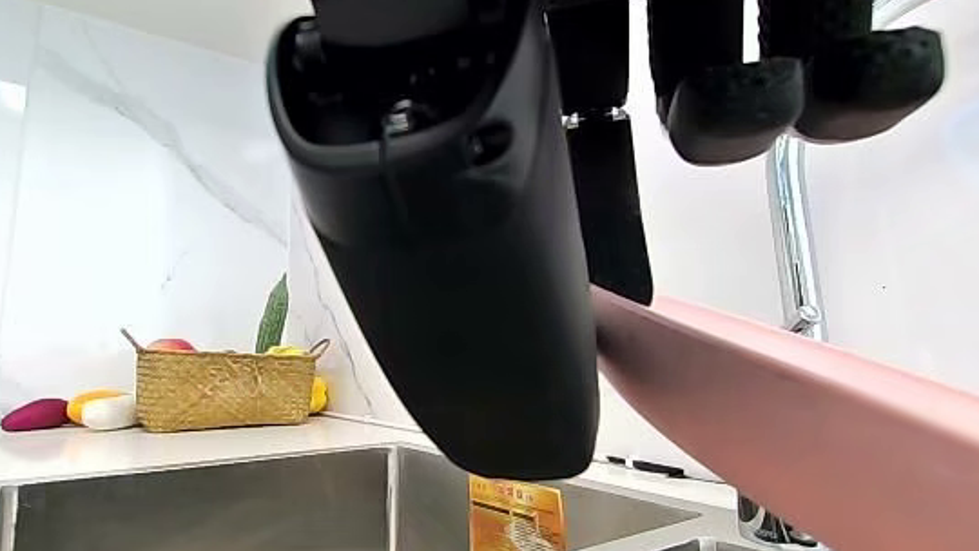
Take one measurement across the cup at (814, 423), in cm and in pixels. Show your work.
Real size ≈ 2.5 cm
Opposite edges: (765, 508), (853, 356)
Apparent size = √((853 − 765)² + (508 − 356)²) = 176 px
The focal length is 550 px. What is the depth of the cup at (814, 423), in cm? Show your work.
Distance from the camera = focal length × real size ÷ apparent size = 550 × 2.5 ÷ 176 = 7.8 cm
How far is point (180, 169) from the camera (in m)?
1.075
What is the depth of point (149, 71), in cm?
108.1
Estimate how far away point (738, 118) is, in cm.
8.8
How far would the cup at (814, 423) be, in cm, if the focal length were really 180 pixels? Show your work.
Distance from the camera = focal length × real size ÷ apparent size = 180 × 2.5 ÷ 176 = 2.6 cm
